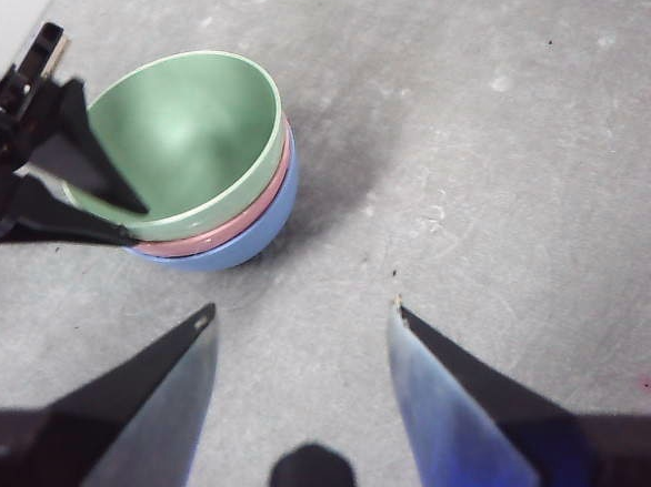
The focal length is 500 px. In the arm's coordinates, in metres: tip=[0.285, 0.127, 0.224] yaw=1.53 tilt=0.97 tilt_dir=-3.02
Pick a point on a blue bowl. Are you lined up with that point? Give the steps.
Blue bowl: pixel (240, 249)
Going straight down, the gripper lands at: (376, 447)
Error right in the picture ≈ -0.076 m
Error up in the picture ≈ 0.111 m
Picture right, in the arm's axes = (cos(yaw), sin(yaw)) = (cos(1.53), sin(1.53)) = (0.041, 0.999)
Picture up, in the arm's axes = (-sin(yaw), cos(yaw)) = (-0.999, 0.041)
Move = error right × picture right + error up × picture up = -0.076 × (0.041, 0.999) + 0.111 × (-0.999, 0.041) = (-0.114, -0.071) m
Goal = tip + move = (0.285, 0.127) + (-0.114, -0.071) = (0.171, 0.056) m
Length of the move = √((-0.114)² + (-0.071)²) = 0.134 m
Lined up (within 0.02 m)? 0.134 ≥ 0.02, so no
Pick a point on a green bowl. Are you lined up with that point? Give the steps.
Green bowl: pixel (190, 127)
Going straight down, the gripper lands at: (376, 447)
Error right in the picture ≈ -0.124 m
Error up in the picture ≈ 0.224 m
Picture right, in the arm's axes = (cos(yaw), sin(yaw)) = (cos(1.53), sin(1.53)) = (0.041, 0.999)
Picture up, in the arm's axes = (-sin(yaw), cos(yaw)) = (-0.999, 0.041)
Move = error right × picture right + error up × picture up = -0.124 × (0.041, 0.999) + 0.224 × (-0.999, 0.041) = (-0.229, -0.115) m
Goal = tip + move = (0.285, 0.127) + (-0.229, -0.115) = (0.056, 0.012) m
Length of the move = √((-0.229)² + (-0.115)²) = 0.256 m
Lined up (within 0.02 m)? 0.256 ≥ 0.02, so no
